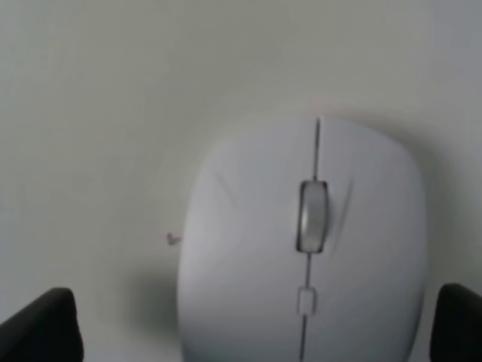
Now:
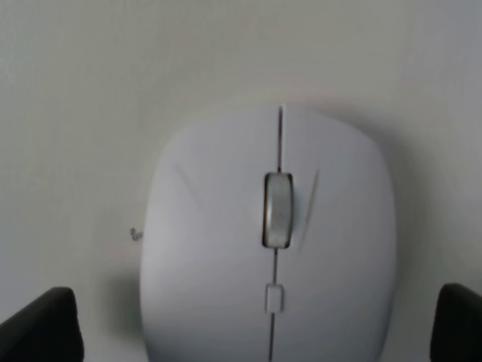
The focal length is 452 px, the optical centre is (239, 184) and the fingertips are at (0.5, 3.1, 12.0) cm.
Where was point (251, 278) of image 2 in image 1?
[286, 281]
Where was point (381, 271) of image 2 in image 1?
[412, 274]
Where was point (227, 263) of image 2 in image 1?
[262, 266]
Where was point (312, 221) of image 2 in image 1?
[345, 227]
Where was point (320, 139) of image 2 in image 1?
[355, 148]
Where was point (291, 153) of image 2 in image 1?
[327, 162]
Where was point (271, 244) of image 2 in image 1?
[305, 249]
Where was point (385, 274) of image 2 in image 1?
[416, 277]
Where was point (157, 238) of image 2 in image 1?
[195, 241]
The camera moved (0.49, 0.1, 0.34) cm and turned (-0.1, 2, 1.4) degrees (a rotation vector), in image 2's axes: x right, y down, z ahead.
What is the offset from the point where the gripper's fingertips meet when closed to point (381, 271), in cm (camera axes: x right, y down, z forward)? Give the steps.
Same point in image 1: (412, 274)
Lens distortion: small
Corrected for the turn = (412, 274) rotated by (0.1, -2, -1.4) degrees = (396, 268)
Parallax in x = 396 − 381 = 15 px
Pixels from centre = 396 − 239 = 157 px
Depth = (focal length × move right − pixels from centre × move ahead) ÷ parallax = (452 × 0.49 − 157 × 0.34) ÷ 15 = (221.48 − 53.38) ÷ 15 = 168.1 ÷ 15 = 11.2 cm
Right of the camera = (x − centre x) × depth ÷ focal length = (381 − 239) × 11.2 ÷ 452 = 3.5 cm
Down from the camera = (y − centre y) × depth ÷ focal length = (271 − 184) × 11.2 ÷ 452 = 2.2 cm
From the fingertips = (right, down, depth) − fingertips = (3.5, 2.2, 11.2) − (0.5, 3.1, 12.0) = (3.0, -0.9, -0.8) cm
Is that point where the fingertips would close? maybe
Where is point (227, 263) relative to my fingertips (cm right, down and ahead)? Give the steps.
Same point in image 1: (262, 266)
Lens distortion: small
Corrected for the turn = (262, 266) rotated by (0.1, -2, -1.4) degrees = (248, 265)
Parallax in x = 248 − 227 = 21 px
Pixels from centre = 248 − 239 = 9 px
Depth = (focal length × move right − pixels from centre × move ahead) ÷ parallax = (452 × 0.49 − 9 × 0.34) ÷ 21 = (221.48 − 3.06) ÷ 21 = 218.42 ÷ 21 = 10.4 cm
Right of the camera = (x − centre x) × depth ÷ focal length = (227 − 239) × 10.4 ÷ 452 = -0.3 cm
Down from the camera = (y − centre y) × depth ÷ focal length = (263 − 184) × 10.4 ÷ 452 = 1.8 cm
From the fingertips = (right, down, depth) − fingertips = (-0.3, 1.8, 10.4) − (0.5, 3.1, 12.0) = (-0.8, -1.3, -1.6) cm
Is that point where the fingertips would close? maybe
